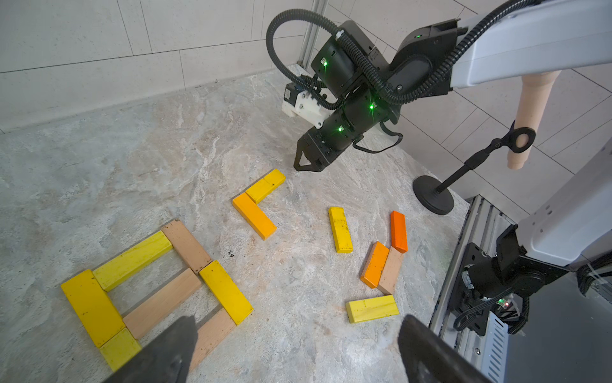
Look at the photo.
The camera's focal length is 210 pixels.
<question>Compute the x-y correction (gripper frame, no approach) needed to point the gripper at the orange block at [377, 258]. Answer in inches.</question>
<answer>right 6.0 / down 7.4</answer>
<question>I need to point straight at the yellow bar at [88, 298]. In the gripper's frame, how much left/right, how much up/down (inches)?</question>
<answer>left 9.9 / down 5.0</answer>
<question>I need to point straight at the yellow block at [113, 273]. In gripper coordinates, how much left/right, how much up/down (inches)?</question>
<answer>left 9.4 / down 4.6</answer>
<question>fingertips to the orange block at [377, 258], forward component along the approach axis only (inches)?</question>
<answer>10.0</answer>
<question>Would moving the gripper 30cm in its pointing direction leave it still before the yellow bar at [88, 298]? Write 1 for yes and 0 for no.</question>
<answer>0</answer>
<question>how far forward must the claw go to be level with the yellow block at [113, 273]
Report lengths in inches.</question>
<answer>5.8</answer>
